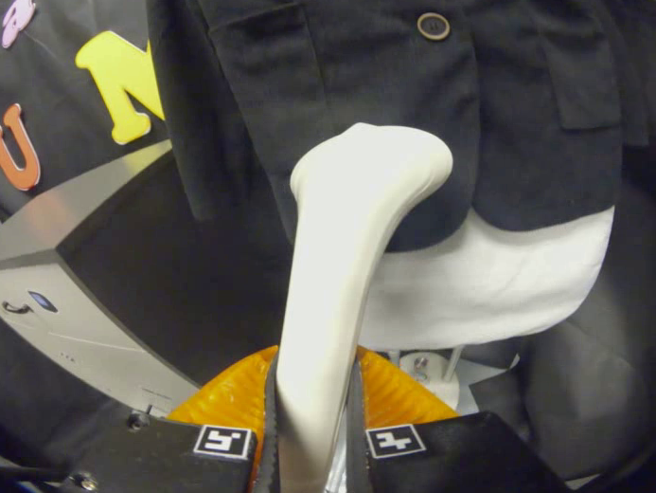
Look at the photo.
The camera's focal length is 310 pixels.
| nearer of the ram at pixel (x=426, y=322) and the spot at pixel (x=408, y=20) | Not in frame |
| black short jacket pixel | (x=385, y=61) |
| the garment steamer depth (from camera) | 0.127 m |
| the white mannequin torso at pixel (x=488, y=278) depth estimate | 0.276 m |
